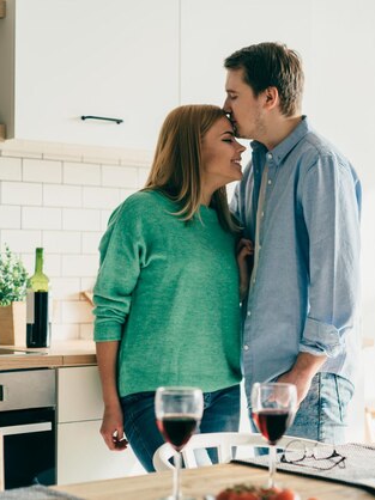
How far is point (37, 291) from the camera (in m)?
3.16
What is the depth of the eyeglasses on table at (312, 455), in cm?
180.5
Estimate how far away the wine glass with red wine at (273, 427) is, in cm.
147.1
